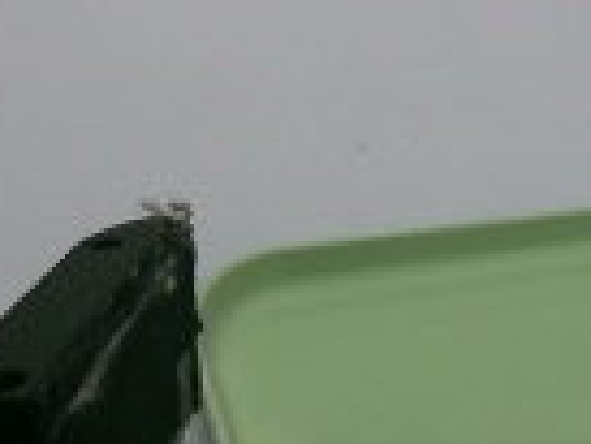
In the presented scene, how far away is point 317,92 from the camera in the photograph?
375 millimetres

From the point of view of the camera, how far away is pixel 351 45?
412 mm

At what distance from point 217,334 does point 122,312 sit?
0.589 ft

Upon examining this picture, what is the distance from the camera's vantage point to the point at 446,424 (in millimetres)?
243

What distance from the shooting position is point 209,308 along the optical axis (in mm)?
262

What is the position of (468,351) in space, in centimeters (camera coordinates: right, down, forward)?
(5.0, 3.7, 26.5)

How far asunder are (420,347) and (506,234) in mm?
57

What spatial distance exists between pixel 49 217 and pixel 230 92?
3.91 inches

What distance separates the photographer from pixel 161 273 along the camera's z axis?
9.1cm

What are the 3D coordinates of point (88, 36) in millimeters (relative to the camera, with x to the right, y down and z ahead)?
(-81, -75, 392)

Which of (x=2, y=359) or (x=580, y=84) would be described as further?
(x=580, y=84)

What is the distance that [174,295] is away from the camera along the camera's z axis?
9.3cm

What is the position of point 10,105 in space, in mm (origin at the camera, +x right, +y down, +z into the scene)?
(-98, -41, 347)

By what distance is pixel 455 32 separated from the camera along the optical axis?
434 millimetres

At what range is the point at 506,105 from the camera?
38.6 centimetres

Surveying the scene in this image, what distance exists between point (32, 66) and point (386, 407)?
203 millimetres

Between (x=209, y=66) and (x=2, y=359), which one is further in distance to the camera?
(x=209, y=66)

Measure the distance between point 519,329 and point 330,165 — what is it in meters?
0.098

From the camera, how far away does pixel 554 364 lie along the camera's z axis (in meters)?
0.263

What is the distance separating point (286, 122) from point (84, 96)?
0.074 meters
